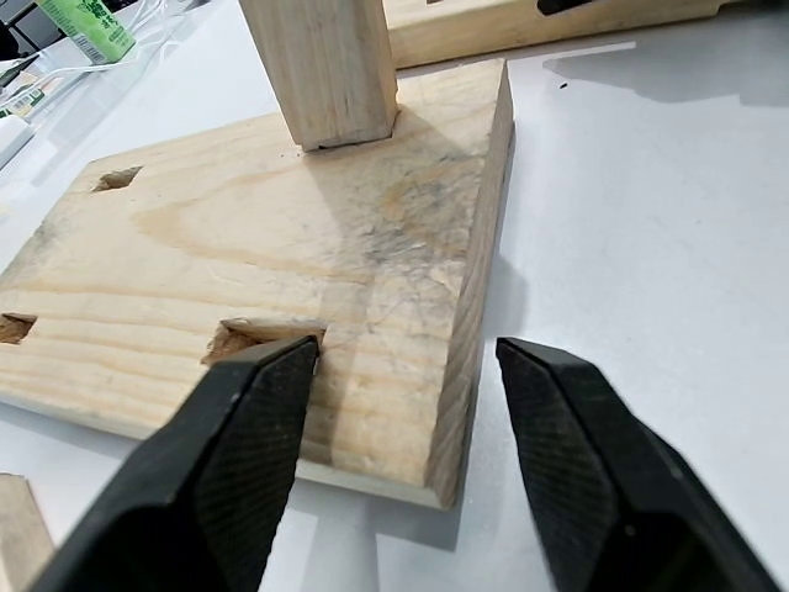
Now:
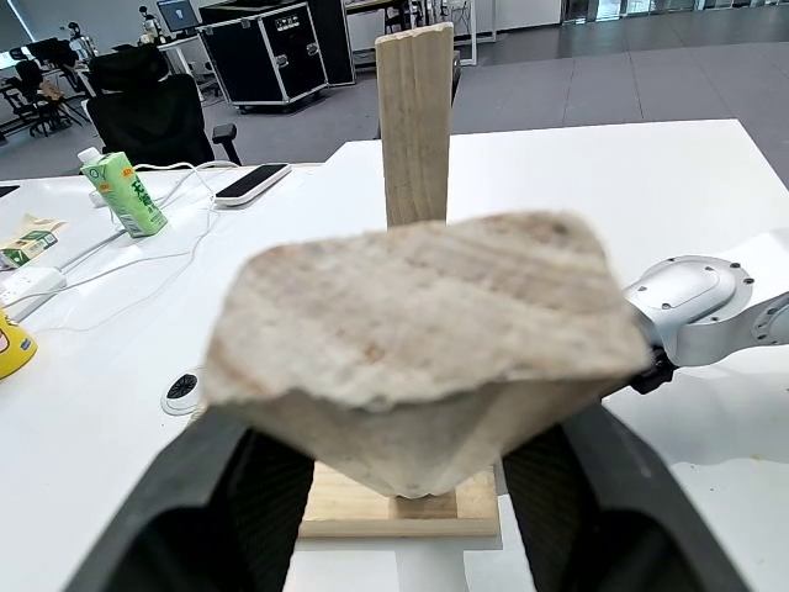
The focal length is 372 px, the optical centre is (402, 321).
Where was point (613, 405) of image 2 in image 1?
out of view
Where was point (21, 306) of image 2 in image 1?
out of view
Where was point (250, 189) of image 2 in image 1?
out of view
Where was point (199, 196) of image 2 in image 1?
[171, 5]
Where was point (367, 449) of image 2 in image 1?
moved
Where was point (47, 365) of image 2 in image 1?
out of view
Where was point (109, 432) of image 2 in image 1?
out of view
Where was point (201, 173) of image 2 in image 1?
out of view
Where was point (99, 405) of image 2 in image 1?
out of view
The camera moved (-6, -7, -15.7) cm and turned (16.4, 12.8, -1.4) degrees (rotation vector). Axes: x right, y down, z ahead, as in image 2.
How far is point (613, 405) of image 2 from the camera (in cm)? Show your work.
Same point in image 1: out of view, so can't triangulate
Depth ≈ 27.4 cm
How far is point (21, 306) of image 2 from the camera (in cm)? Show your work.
Same point in image 1: out of view, so can't triangulate
Depth ≈ 52.2 cm
